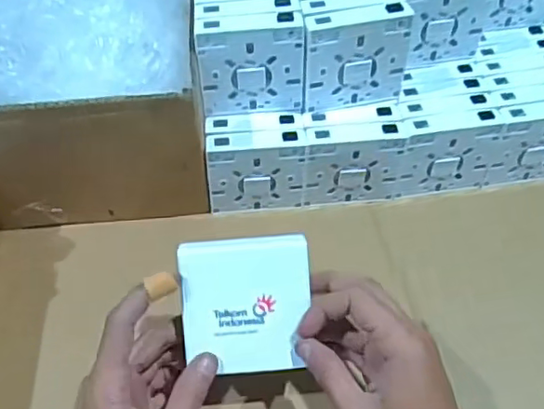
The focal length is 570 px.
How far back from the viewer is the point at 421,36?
52.2cm

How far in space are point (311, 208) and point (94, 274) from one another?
0.682ft

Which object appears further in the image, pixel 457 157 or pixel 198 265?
pixel 457 157

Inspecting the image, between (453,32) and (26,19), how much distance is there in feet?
1.247

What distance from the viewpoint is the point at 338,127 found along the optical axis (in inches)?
19.48

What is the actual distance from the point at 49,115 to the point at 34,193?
10.7cm

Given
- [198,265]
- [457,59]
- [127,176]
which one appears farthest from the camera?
[457,59]

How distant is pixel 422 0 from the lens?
0.488m

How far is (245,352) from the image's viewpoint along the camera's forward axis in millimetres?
386

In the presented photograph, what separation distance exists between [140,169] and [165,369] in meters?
0.167

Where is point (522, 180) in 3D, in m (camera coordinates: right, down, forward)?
(0.241, -0.024, 0.565)

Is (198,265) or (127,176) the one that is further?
(127,176)

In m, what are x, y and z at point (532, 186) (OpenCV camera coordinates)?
(0.252, -0.018, 0.568)

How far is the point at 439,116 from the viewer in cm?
50.4

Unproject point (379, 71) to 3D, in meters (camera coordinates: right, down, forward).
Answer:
(0.092, -0.113, 0.486)

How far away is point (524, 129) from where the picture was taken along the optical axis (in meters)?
0.513

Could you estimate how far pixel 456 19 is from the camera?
0.512m

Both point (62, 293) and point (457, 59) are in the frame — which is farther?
point (457, 59)

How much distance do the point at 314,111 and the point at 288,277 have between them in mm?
179

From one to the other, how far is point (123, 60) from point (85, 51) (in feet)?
0.160

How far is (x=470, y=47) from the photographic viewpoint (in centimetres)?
54.2

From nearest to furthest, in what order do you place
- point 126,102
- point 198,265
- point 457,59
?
point 198,265 → point 126,102 → point 457,59

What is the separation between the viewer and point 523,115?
0.509 meters
